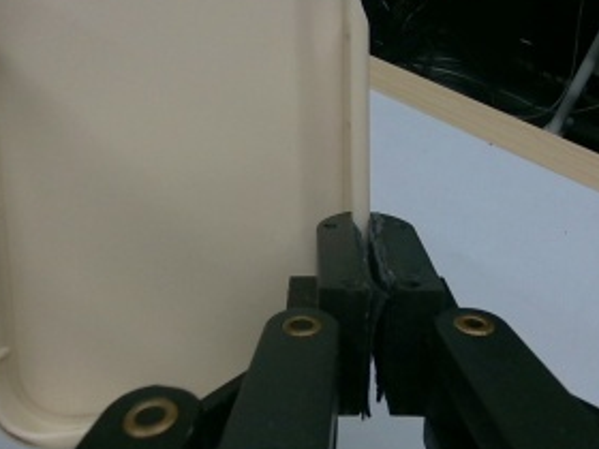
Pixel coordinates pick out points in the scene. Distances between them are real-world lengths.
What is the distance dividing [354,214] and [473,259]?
19.8 cm

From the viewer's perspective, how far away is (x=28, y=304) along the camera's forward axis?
114mm

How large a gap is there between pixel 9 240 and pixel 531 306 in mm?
248

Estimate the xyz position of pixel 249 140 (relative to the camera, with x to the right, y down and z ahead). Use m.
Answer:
(-0.012, -0.021, 0.116)

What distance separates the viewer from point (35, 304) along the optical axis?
11.4 cm

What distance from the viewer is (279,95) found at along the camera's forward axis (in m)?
0.114

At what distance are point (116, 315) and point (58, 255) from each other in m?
0.020

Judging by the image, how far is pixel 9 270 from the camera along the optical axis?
0.366 ft

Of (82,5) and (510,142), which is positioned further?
(510,142)

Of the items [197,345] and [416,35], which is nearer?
[197,345]

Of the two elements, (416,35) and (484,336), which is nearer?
(484,336)

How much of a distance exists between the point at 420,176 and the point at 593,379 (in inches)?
6.52

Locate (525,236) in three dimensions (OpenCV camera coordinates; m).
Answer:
(0.147, 0.008, 0.294)

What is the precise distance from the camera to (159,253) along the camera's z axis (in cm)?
11.7

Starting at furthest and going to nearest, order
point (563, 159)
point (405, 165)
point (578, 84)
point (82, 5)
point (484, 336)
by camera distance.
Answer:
point (578, 84) → point (563, 159) → point (405, 165) → point (82, 5) → point (484, 336)

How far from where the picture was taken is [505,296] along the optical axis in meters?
0.258

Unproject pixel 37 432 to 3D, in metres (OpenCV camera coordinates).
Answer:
(-0.058, 0.046, 0.105)

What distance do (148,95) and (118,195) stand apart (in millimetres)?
26

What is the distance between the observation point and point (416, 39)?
1.806 metres

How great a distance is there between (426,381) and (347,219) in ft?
0.126

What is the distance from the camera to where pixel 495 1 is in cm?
157.6

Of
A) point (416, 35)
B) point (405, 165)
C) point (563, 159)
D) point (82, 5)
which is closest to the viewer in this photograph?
point (82, 5)

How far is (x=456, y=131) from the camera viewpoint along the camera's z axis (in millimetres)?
376
